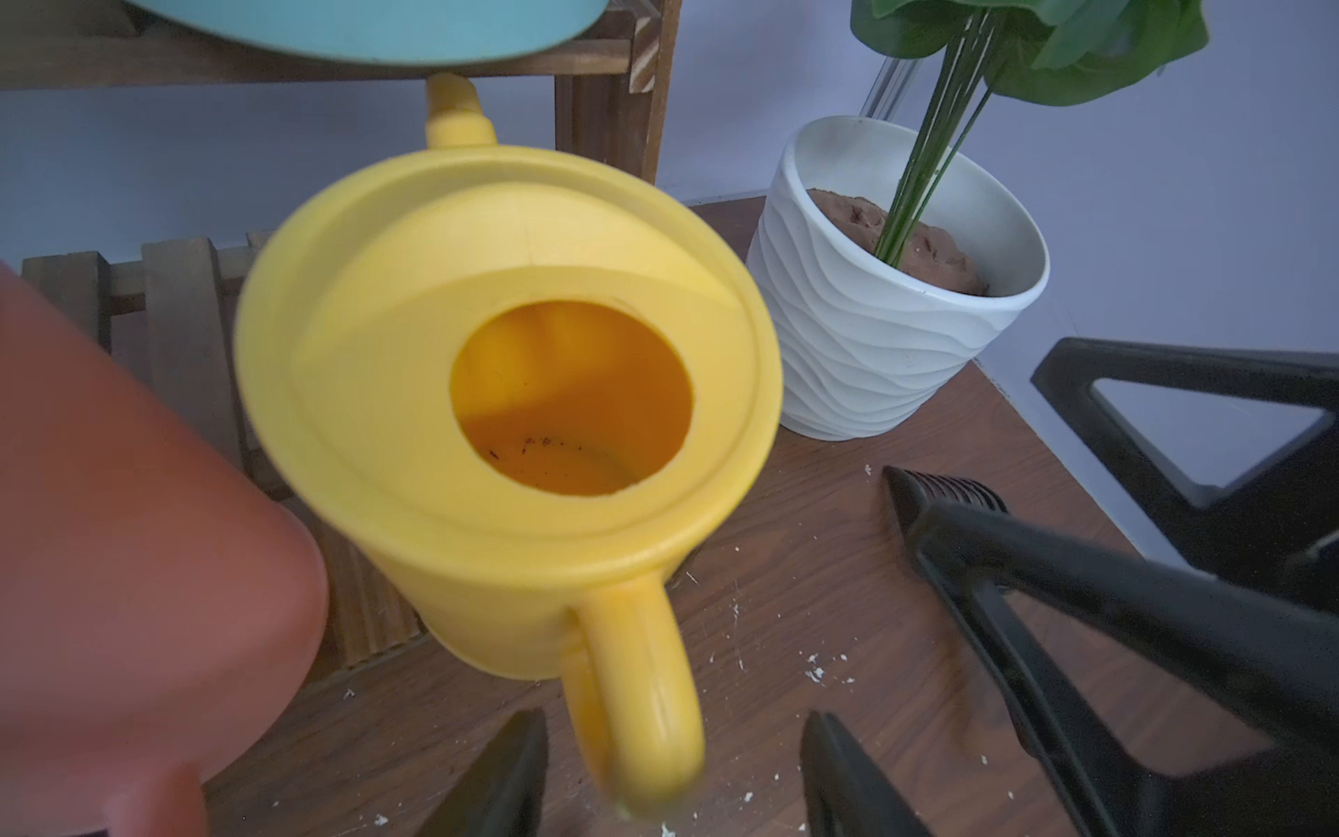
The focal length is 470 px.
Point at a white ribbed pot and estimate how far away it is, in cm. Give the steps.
Position in the image: (876, 335)
Opposite edges: (775, 177), (955, 372)
Span in the image = sqrt((955 - 775)**2 + (372 - 177)**2) = 265 px
True span ~ 17.7 cm
Distance = focal length * true span / span in the image = 470 * 17.7 / 265 = 31.4 cm
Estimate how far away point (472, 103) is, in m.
0.129
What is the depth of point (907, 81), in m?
0.595
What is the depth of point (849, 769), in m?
0.073
